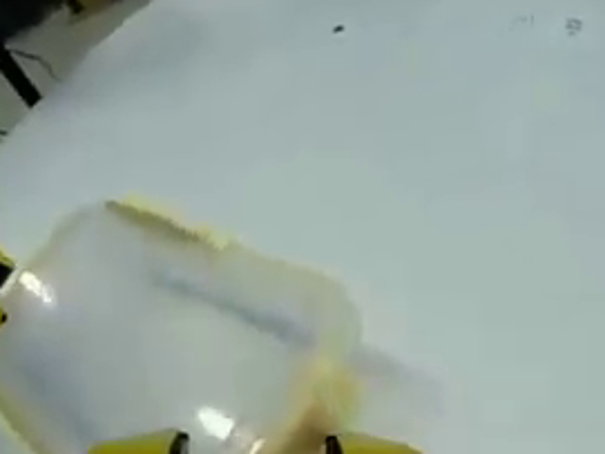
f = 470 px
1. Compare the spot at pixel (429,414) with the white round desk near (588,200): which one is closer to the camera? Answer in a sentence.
I'd say the spot at pixel (429,414).
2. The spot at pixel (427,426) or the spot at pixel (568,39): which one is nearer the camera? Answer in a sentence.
The spot at pixel (427,426) is in front.
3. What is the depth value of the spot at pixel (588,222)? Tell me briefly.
Estimated at 20.2 centimetres.
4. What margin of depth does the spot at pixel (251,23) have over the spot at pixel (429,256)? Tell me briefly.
27.3 centimetres, approximately.
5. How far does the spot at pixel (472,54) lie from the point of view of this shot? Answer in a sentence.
The spot at pixel (472,54) sits about 31.7 centimetres away.
